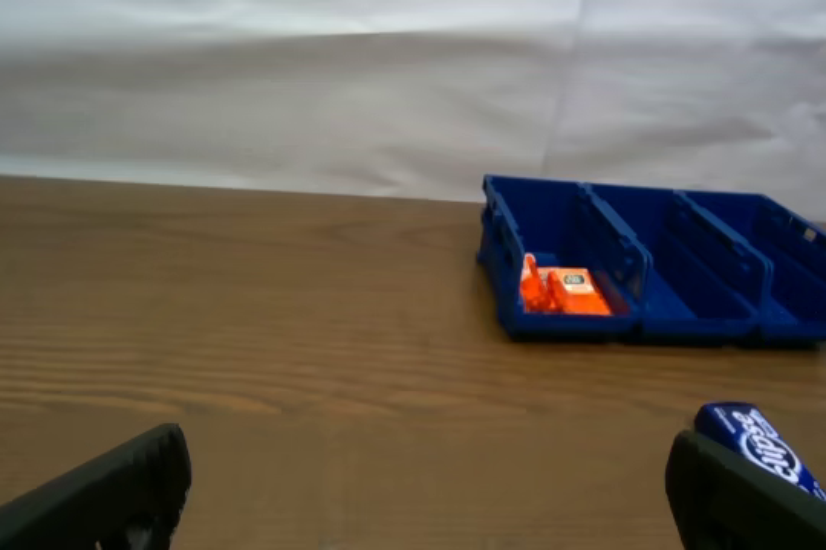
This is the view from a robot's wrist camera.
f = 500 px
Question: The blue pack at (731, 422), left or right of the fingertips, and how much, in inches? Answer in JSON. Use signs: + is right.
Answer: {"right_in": 7.3}

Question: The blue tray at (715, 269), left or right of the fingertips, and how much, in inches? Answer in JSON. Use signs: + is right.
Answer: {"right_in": 9.3}

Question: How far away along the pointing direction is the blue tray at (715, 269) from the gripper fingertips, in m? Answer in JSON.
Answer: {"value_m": 0.331}

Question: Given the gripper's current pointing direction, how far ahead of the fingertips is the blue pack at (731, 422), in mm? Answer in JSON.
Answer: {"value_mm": 174}

